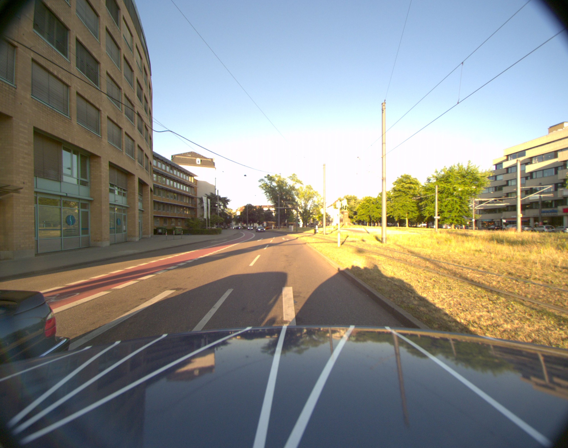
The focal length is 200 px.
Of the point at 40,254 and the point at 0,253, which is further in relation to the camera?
the point at 40,254

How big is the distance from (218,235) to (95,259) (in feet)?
76.5

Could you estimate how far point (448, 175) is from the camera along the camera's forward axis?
46528 millimetres

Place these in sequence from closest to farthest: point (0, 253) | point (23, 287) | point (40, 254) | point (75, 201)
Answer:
1. point (23, 287)
2. point (0, 253)
3. point (40, 254)
4. point (75, 201)

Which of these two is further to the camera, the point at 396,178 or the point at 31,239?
the point at 396,178

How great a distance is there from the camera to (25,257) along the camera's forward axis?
9.91 meters

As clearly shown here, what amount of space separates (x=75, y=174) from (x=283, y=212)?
195ft

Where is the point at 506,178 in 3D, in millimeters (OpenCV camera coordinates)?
(68876, -14796, 61999)

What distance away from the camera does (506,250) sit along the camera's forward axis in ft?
41.2

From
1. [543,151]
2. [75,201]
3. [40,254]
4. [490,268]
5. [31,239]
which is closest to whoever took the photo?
[490,268]

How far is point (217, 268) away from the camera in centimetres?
825

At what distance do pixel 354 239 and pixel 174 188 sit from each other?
44.4 meters

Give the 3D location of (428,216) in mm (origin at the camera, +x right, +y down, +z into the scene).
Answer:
(41307, -2731, 57300)

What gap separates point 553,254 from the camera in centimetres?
1008

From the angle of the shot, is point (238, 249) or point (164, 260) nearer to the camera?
point (164, 260)

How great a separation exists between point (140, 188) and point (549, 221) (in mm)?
91920

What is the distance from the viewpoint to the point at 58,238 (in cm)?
1238

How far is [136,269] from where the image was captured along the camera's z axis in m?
8.56

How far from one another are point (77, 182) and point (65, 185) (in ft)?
3.54

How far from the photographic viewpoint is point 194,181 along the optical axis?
5815cm

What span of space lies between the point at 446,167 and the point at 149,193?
203 ft

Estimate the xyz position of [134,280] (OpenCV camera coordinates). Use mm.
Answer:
(-5039, 1801, 6656)

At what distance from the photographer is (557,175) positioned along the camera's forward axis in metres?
43.7
